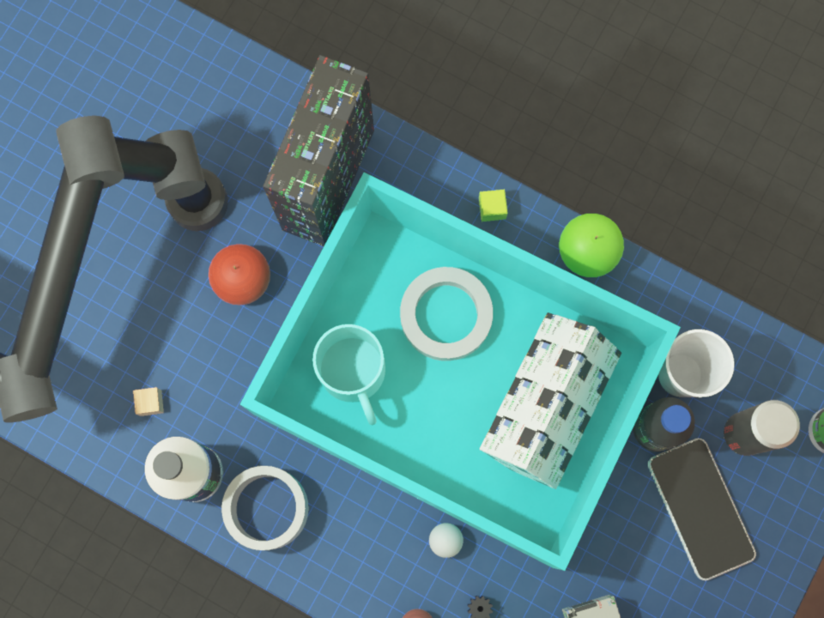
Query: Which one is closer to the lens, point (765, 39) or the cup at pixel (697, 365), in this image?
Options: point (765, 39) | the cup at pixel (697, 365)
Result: the cup at pixel (697, 365)
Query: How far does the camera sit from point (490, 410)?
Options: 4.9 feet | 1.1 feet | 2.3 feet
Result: 4.9 feet
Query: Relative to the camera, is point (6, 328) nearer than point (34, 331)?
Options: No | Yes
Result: No
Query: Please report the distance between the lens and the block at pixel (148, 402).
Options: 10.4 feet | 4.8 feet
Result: 4.8 feet
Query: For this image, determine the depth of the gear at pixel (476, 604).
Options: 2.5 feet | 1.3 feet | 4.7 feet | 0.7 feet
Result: 4.7 feet
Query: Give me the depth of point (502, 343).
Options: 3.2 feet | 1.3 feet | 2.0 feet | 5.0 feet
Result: 5.0 feet
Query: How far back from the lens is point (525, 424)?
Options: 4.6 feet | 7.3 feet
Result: 4.6 feet
